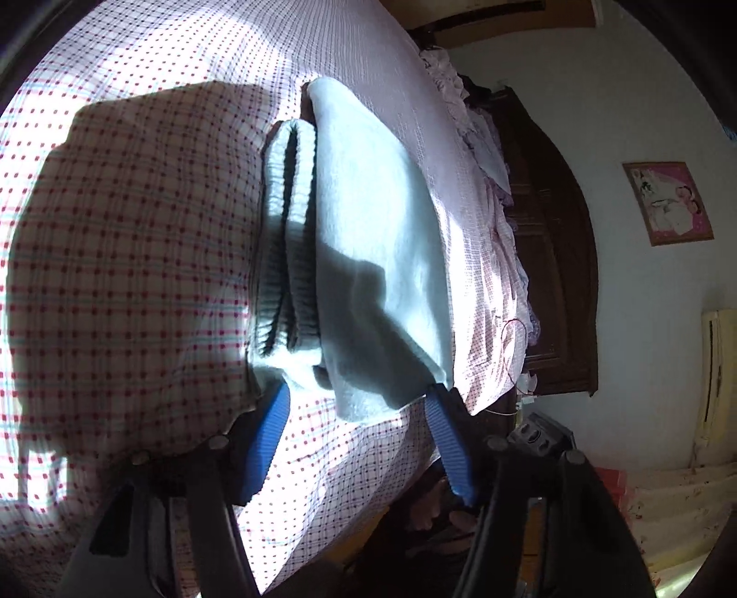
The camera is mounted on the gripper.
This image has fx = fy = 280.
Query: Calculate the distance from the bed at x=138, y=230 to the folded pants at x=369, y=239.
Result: approximately 119 mm
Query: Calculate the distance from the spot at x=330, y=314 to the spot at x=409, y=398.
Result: approximately 61 mm
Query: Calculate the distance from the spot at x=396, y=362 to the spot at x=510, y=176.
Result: approximately 1840 mm
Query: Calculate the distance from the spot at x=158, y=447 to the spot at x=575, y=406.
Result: approximately 2103 mm
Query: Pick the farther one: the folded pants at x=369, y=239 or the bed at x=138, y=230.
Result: the folded pants
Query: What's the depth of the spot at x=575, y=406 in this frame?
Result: approximately 1386 mm
